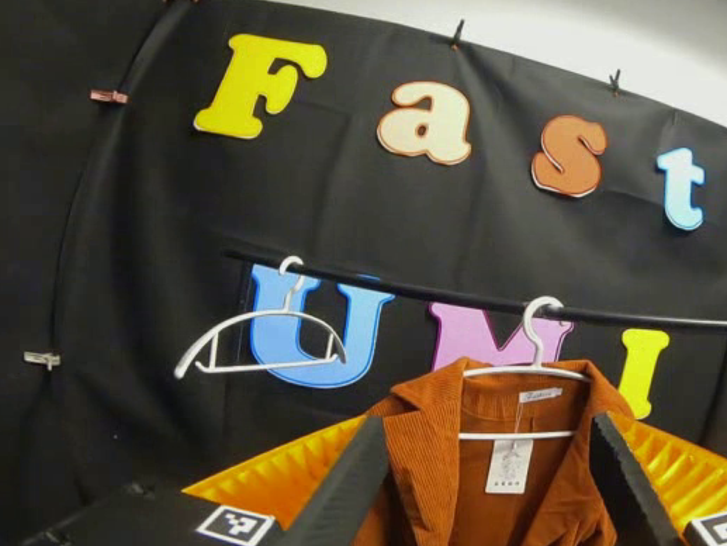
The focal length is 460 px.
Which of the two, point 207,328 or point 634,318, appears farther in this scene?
point 207,328

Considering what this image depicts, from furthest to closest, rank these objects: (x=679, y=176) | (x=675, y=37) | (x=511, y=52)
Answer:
(x=675, y=37)
(x=511, y=52)
(x=679, y=176)

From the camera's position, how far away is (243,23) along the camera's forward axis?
107.9cm

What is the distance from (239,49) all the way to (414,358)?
0.997 m

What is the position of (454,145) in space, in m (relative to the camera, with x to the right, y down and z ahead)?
(0.216, -0.353, 1.041)

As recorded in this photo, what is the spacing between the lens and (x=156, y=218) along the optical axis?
3.381ft

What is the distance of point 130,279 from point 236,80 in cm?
62.2

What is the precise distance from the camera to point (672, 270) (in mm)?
940

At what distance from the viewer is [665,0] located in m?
1.395

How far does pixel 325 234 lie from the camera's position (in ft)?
3.338

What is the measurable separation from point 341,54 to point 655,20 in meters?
1.536

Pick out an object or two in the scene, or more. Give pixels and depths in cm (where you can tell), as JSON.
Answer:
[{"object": "rust-brown corduroy jacket", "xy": [471, 529], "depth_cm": 47.5}, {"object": "white wire hanger", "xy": [532, 359]}, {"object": "black rail", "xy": [577, 314], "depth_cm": 46.2}]

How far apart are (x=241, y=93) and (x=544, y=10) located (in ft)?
4.381

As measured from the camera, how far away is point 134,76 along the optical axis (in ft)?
3.471

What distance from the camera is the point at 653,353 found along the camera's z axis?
3.143ft

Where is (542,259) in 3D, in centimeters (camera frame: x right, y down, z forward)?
(42.2, -3.0, 100.8)

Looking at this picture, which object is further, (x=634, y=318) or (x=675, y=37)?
(x=675, y=37)

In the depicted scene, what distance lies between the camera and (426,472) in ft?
1.317
